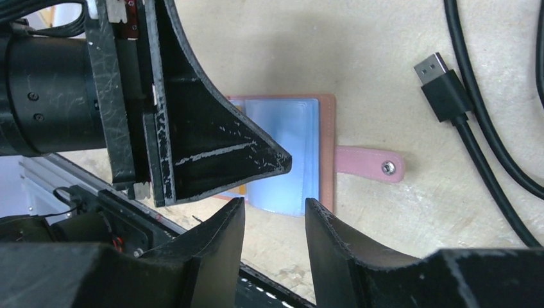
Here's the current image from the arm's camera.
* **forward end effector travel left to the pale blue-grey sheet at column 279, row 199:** 6 centimeters
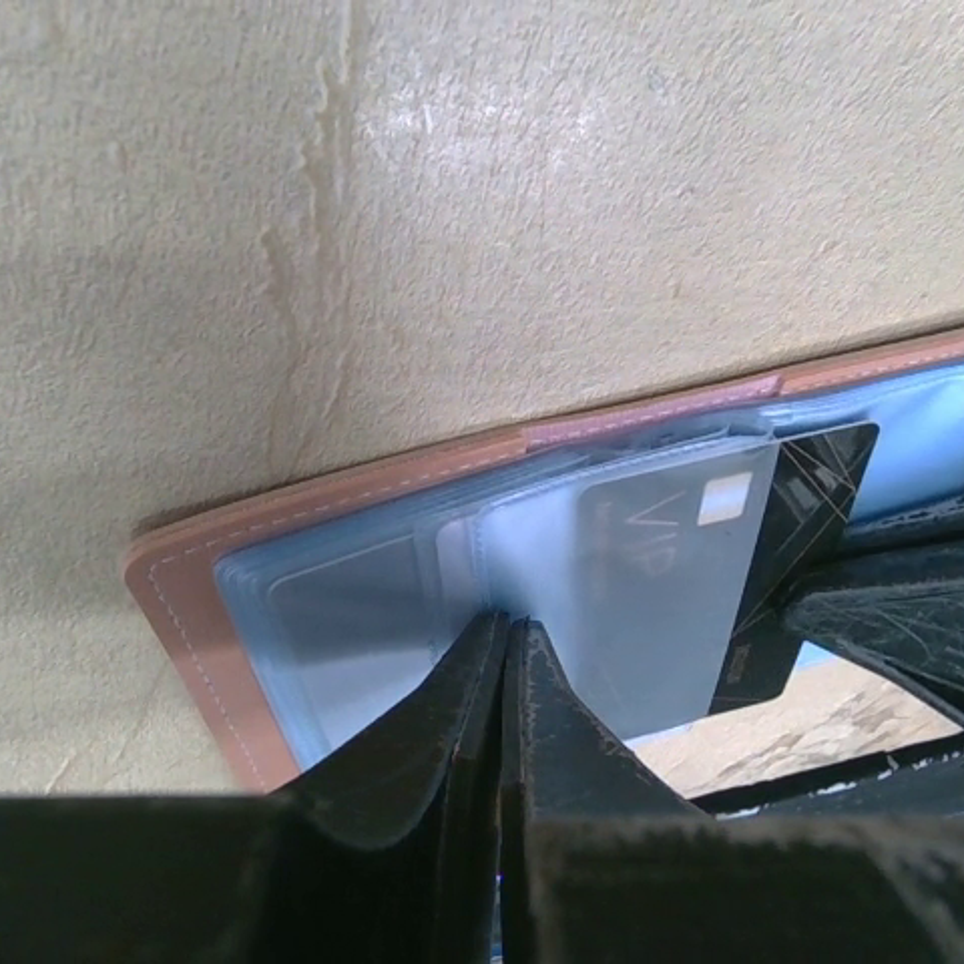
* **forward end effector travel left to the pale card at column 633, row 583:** 1 centimeter
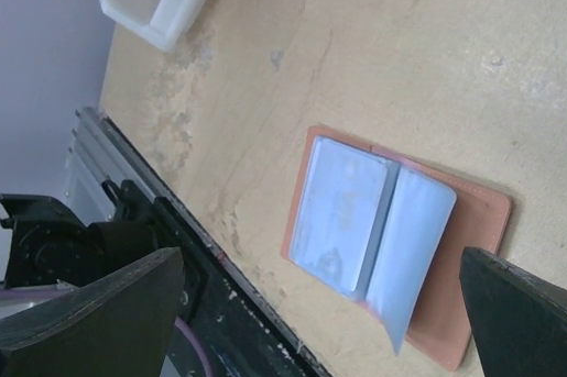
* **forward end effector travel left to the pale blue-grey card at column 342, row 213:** 12 centimeters
